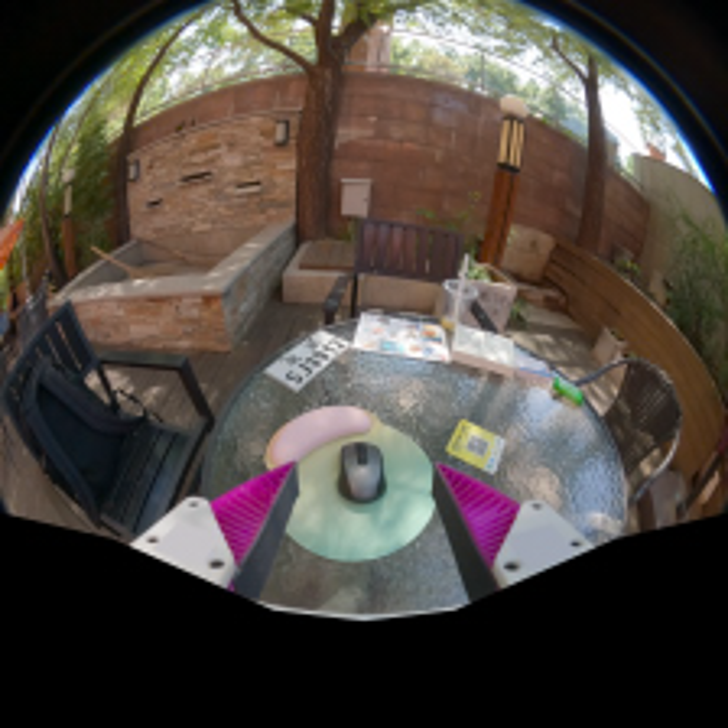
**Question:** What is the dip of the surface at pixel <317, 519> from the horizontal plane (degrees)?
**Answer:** 2

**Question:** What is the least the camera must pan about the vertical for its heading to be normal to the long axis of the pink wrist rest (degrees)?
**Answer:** 33

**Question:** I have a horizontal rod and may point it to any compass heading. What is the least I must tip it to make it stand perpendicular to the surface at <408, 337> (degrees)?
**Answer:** 88

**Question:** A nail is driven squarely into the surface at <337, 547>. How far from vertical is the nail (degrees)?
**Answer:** 0

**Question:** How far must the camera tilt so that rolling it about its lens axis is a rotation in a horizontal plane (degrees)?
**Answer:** 52

